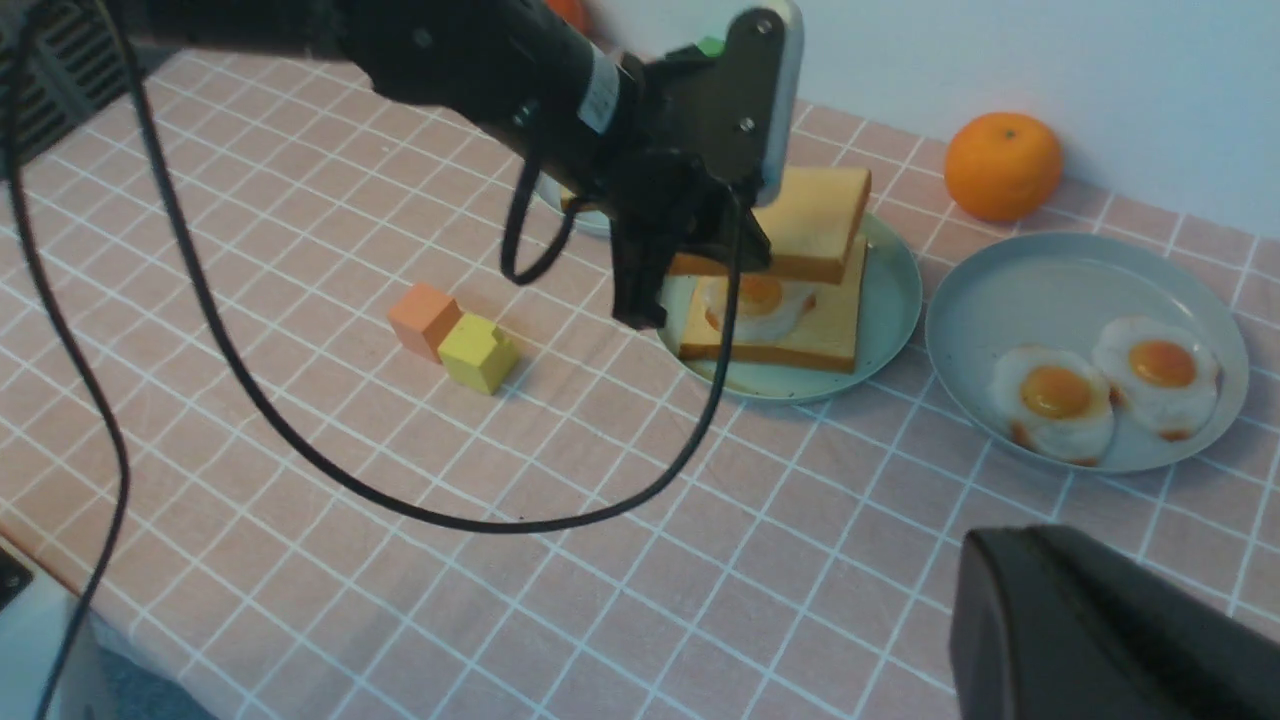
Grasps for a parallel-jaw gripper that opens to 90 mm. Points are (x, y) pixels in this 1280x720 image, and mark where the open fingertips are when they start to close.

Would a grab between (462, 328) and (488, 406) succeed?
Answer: No

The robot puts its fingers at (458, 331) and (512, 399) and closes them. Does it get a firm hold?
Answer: No

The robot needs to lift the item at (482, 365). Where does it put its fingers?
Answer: [[453, 406], [514, 324]]

